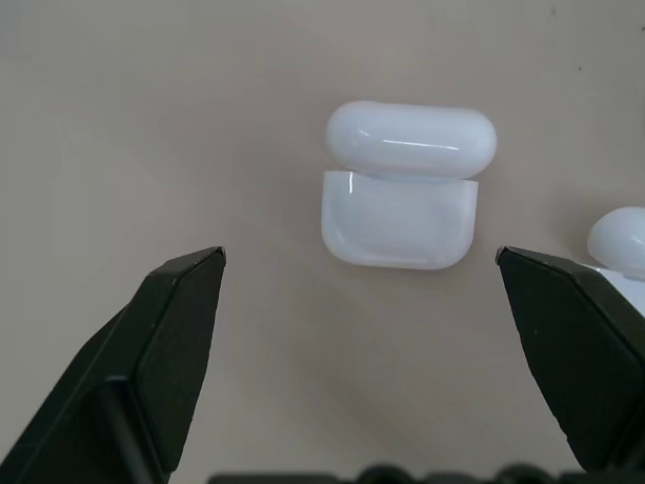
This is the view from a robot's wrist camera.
Determine whether the surface at column 276, row 175 is positioned farther from the camera than the surface at column 140, row 411. Return a boolean. -> true
How far back from the lens is the surface at column 128, row 441? (in inches) -> Depth: 2.4 inches.
How far back from the lens is the surface at column 438, row 149? (in inches) -> Somewhere near 4.6 inches.
So how far away from us is the surface at column 446, row 232 in this picture? (in inches) -> That's 5.0 inches.
